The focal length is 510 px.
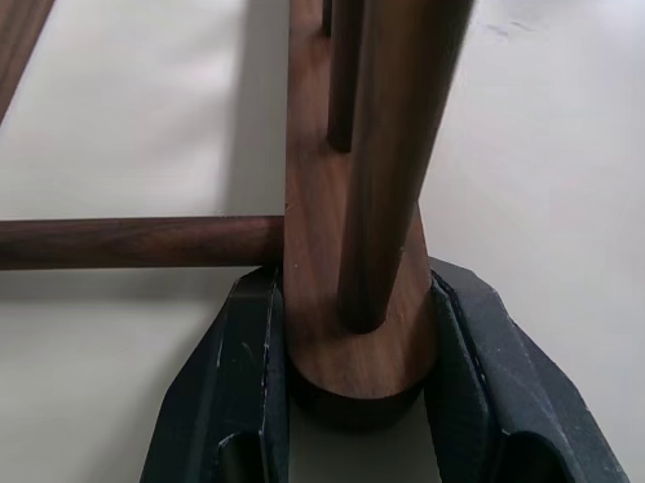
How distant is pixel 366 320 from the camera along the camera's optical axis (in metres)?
0.08

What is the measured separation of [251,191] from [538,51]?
106 millimetres

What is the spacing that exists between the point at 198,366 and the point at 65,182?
0.267ft

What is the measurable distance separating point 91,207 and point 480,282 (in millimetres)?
91

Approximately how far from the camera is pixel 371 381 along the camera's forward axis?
7.5cm

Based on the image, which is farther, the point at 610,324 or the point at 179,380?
the point at 610,324

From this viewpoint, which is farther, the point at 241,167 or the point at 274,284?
the point at 241,167

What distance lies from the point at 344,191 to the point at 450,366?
3.7 cm

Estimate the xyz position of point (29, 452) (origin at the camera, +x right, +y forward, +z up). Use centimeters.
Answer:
(-5.2, 8.8, -3.8)

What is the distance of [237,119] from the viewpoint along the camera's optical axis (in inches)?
5.44

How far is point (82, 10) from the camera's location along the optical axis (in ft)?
0.55

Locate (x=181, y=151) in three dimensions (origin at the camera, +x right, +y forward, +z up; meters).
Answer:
(-0.036, 0.130, 0.023)

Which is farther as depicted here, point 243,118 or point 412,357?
point 243,118

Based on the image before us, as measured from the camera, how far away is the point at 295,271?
3.35 inches

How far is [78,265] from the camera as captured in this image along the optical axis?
0.307ft

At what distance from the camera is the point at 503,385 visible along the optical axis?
6.4 centimetres

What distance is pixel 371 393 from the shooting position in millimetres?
74

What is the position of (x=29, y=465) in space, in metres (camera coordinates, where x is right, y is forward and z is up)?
(-0.052, 0.087, -0.040)

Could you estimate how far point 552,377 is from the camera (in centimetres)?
6.6

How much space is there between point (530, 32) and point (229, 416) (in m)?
0.16

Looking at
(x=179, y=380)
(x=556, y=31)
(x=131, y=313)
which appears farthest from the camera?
(x=556, y=31)

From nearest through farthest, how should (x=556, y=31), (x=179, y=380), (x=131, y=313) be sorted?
(x=179, y=380) < (x=131, y=313) < (x=556, y=31)

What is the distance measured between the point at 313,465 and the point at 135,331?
0.144 feet
